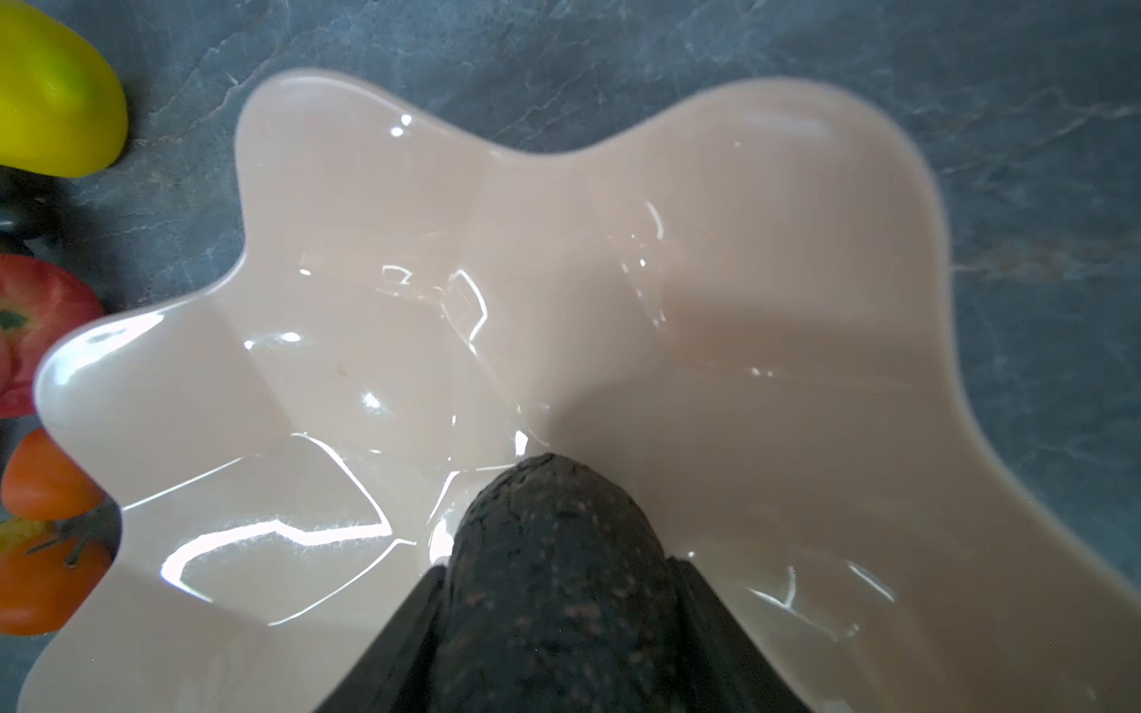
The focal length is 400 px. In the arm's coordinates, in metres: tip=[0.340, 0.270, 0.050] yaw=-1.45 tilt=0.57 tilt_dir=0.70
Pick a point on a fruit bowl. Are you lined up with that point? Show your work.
Fruit bowl: at (283, 424)
Going straight down, the gripper lands at: (552, 581)
Error right in the picture ≈ -0.100 m
Error up in the picture ≈ 0.028 m
Picture right, in the arm's axes = (cos(yaw), sin(yaw)) = (cos(-1.45), sin(-1.45)) = (0.121, -0.993)
Picture up, in the arm's axes = (-sin(yaw), cos(yaw)) = (0.993, 0.121)
Move = error right × picture right + error up × picture up = -0.100 × (0.121, -0.993) + 0.028 × (0.993, 0.121) = (0.016, 0.103) m
New position = tip + move = (0.340, 0.270) + (0.016, 0.103) = (0.356, 0.373) m
Length of the move = √(0.016² + 0.103²) = 0.104 m
Lined up (within 0.02 m)? 0.104 ≥ 0.02, so no
